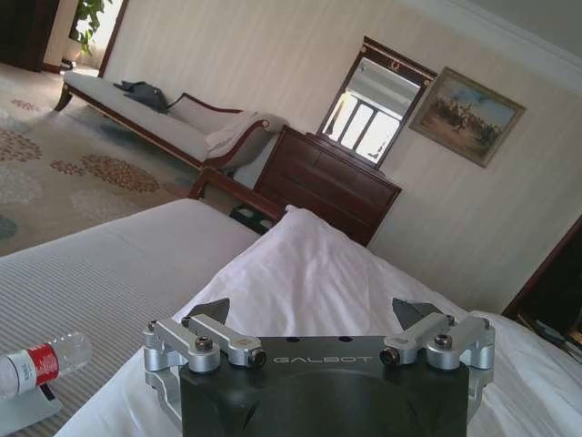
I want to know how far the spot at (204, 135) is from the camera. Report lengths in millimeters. 3561 mm
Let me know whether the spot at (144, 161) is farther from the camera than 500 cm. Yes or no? No
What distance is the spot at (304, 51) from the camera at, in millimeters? 3449 mm
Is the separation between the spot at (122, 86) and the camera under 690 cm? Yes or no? Yes
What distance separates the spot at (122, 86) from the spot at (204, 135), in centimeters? 93.4 cm
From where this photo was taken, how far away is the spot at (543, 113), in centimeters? 319.1 cm
